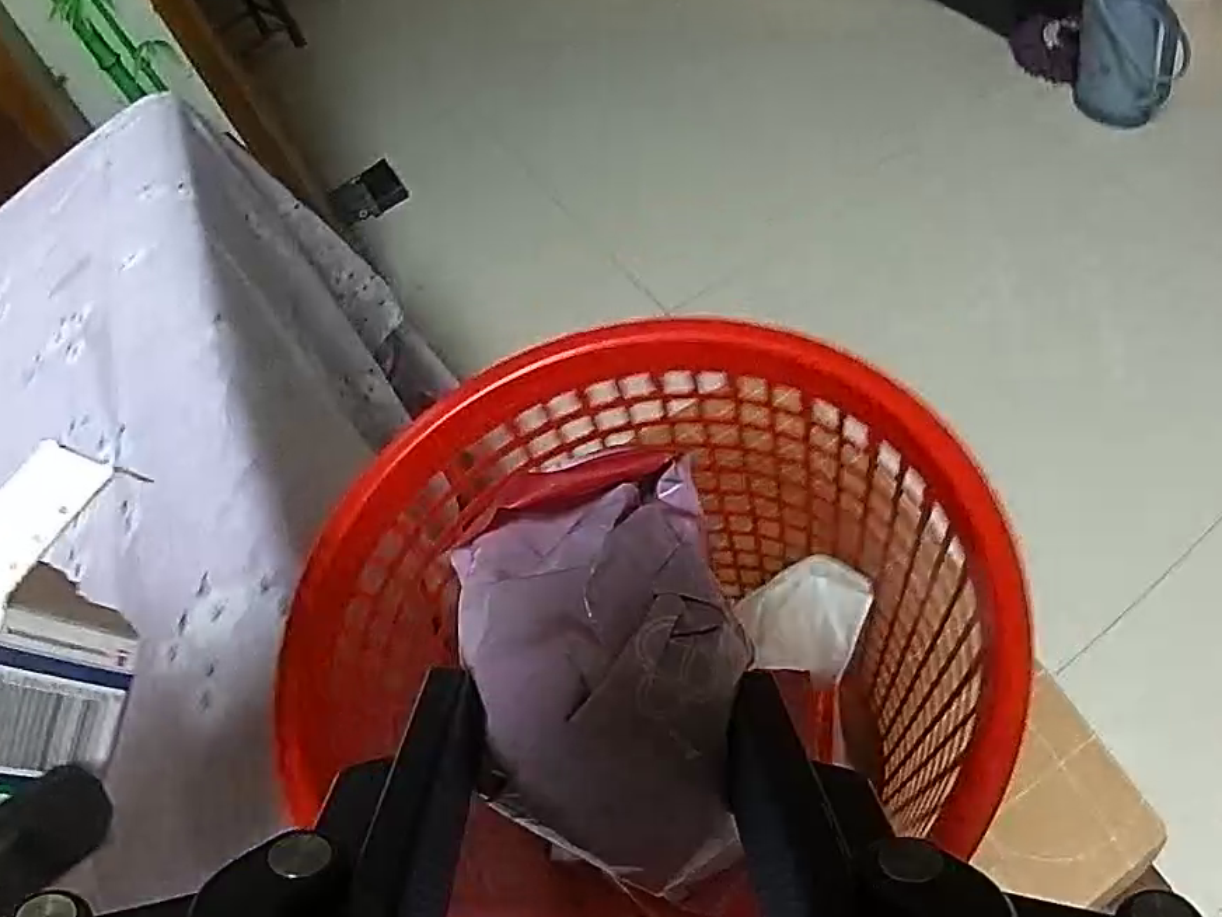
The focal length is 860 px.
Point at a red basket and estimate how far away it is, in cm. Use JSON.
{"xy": [887, 398], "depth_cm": 23.2}
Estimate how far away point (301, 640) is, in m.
0.245
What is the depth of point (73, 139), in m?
1.012
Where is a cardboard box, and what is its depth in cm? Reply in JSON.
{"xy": [1086, 792], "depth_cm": 30.8}
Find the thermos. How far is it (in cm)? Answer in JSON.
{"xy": [1127, 30], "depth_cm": 113.3}
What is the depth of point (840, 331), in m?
1.245
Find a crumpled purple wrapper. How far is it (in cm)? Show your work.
Pixel: (610, 638)
Opposite edges: (486, 737), (749, 652)
Size in pixels = sqrt((749 - 486)^2 + (737 - 652)^2) = 276 px
Actual size ≈ 3.8 cm
Distance from the camera = focal length * actual size / size in pixels = 860 * 3.8 / 276 = 11.8 cm
